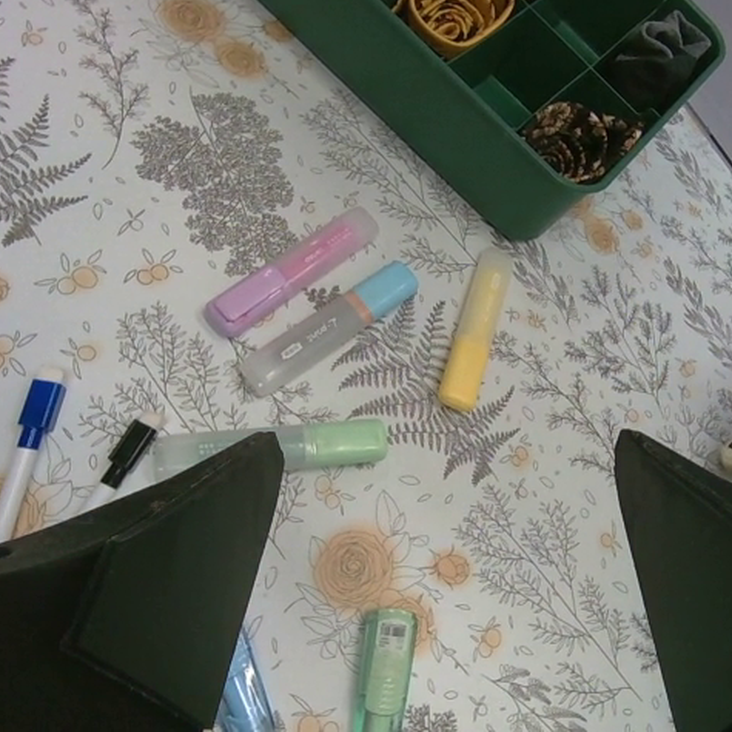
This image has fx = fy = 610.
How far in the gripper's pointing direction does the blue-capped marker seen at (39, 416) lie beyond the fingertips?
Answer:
83 millimeters
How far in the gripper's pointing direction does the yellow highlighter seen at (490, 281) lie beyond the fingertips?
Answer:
217 millimeters
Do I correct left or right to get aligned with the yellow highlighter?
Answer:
Right
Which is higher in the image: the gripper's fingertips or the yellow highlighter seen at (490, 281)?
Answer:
The yellow highlighter seen at (490, 281)
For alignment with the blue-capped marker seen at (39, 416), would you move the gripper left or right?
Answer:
Left
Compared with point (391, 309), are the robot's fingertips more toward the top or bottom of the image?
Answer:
Bottom
